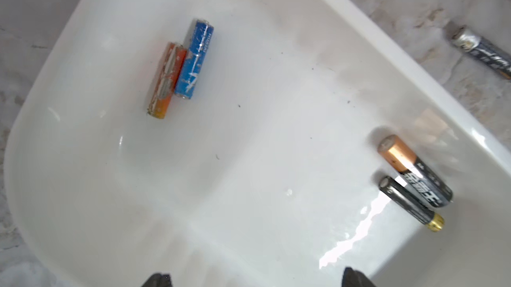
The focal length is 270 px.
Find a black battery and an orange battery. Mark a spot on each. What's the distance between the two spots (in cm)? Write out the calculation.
Black battery: pixel (464, 39), depth ~ 14.4 cm
Orange battery: pixel (174, 57), depth ~ 15.6 cm
Difference across the image ~ 16.1 cm
Depth difference = 15.6 - 14.4 = 1.2 cm
Distance = sqrt(difference across the image**2 + depth difference**2) = sqrt(16.1**2 + 1.2**2) = 16.1 cm
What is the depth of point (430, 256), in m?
0.17
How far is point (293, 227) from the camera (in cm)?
17.8
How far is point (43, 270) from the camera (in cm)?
20.1
